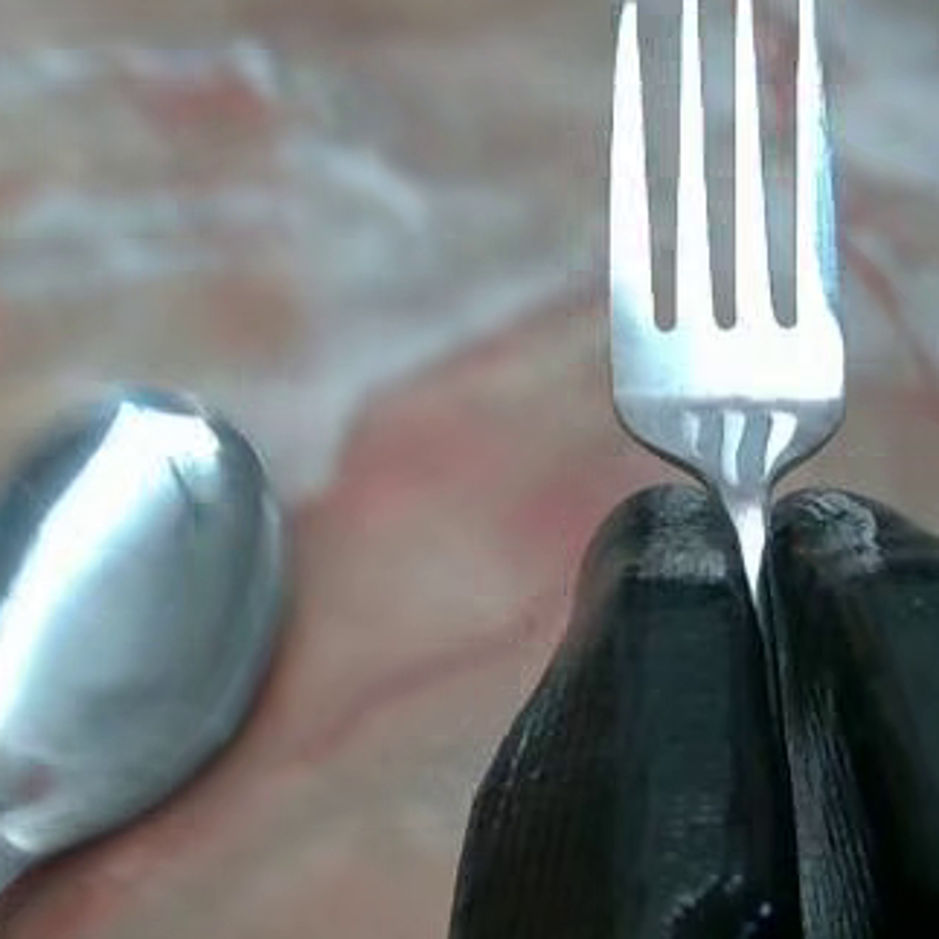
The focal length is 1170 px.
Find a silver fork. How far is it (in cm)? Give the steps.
Position in the image: (736, 399)
Edges: (611, 322), (838, 322)
Size in the image = 838 − 611 = 227 px
True size ≈ 2.2 cm
Depth = focal length × true size / size in the image = 1170 × 2.2 / 227 = 11.3 cm
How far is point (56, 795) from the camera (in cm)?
13.9
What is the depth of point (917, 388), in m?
0.191
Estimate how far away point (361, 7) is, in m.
0.277
